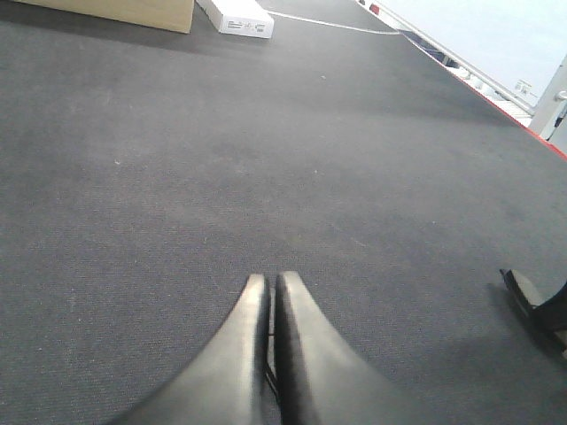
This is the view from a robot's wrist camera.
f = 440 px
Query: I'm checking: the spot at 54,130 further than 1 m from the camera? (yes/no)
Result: no
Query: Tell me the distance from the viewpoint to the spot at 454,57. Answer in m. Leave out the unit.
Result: 1.321
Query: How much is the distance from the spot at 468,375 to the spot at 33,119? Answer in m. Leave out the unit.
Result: 0.591
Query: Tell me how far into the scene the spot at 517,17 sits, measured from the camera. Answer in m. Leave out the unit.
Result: 1.114
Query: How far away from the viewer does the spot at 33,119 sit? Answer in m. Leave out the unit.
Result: 0.581
